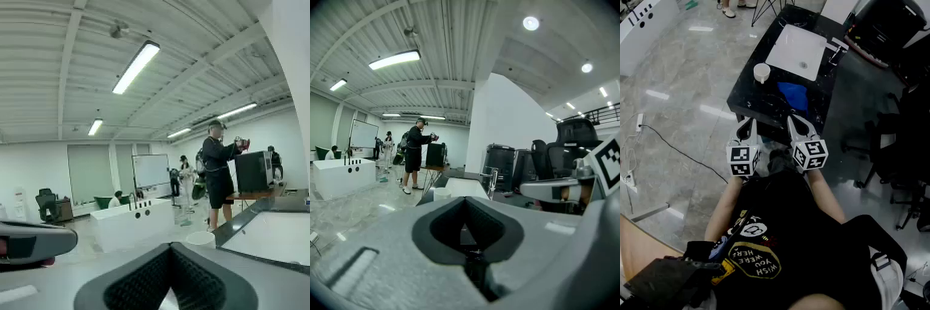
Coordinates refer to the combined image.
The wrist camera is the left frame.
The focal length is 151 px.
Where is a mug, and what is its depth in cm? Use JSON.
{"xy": [201, 240], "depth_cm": 39.2}
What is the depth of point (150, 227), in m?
2.771
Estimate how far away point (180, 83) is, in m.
2.713
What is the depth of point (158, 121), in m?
5.000
